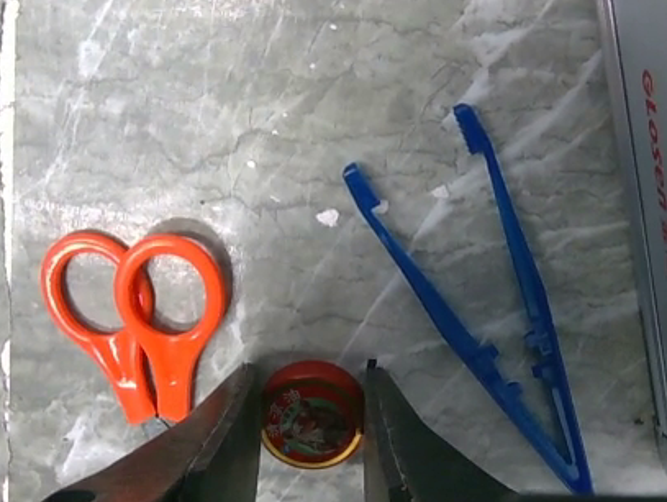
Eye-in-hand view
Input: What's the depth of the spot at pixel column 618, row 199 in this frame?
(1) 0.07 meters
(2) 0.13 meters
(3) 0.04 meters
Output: (2)
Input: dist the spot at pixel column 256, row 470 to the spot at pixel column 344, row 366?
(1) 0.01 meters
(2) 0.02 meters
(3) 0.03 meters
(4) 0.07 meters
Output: (3)
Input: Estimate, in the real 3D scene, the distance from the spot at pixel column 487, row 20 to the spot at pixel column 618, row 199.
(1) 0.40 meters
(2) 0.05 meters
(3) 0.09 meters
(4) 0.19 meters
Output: (2)
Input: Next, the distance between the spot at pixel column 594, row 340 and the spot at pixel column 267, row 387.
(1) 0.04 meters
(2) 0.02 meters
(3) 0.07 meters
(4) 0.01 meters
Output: (3)
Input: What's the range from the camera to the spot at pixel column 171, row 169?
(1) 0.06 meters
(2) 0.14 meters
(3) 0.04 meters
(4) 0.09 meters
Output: (2)
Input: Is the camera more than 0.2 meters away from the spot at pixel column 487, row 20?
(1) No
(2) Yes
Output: (1)
